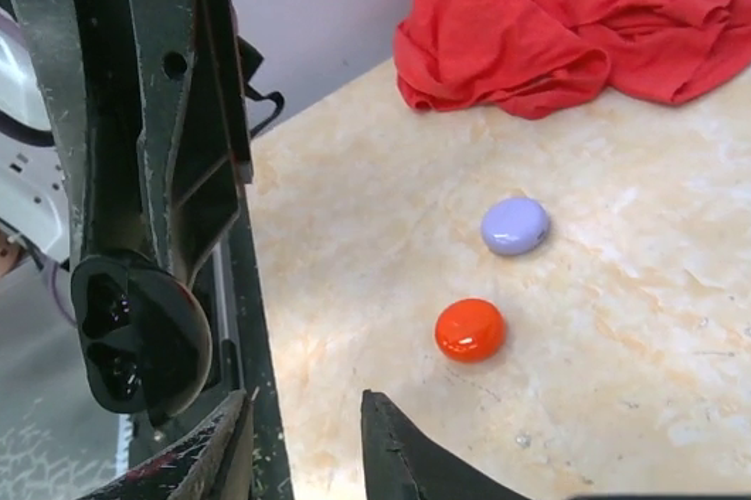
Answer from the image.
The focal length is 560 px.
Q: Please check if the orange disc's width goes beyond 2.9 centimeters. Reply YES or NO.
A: YES
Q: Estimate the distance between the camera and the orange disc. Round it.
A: The depth is 39 centimeters.
